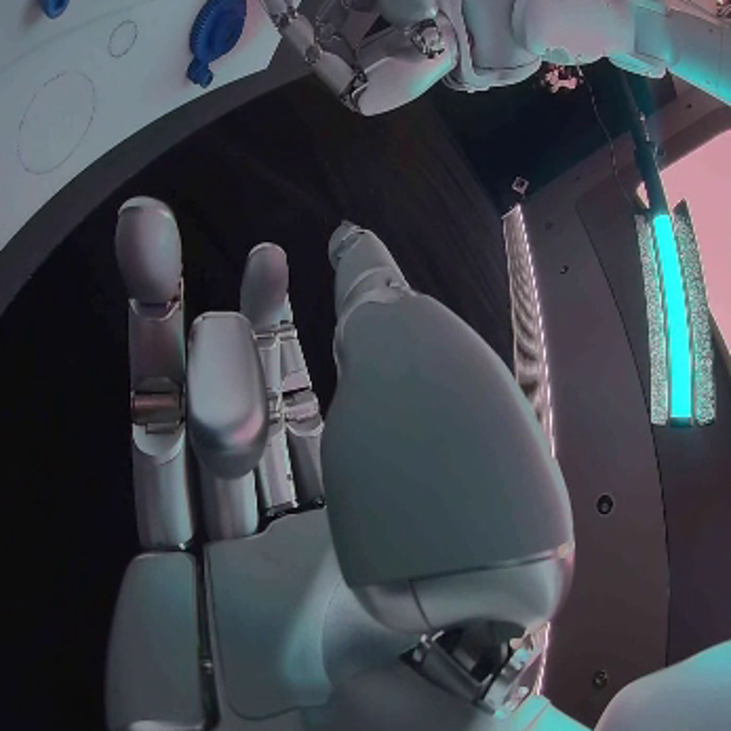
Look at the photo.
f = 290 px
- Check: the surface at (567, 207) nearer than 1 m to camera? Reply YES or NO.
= NO
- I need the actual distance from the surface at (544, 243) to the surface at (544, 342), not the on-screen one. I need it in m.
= 0.88
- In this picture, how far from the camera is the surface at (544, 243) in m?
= 2.22
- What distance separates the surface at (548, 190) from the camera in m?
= 2.39
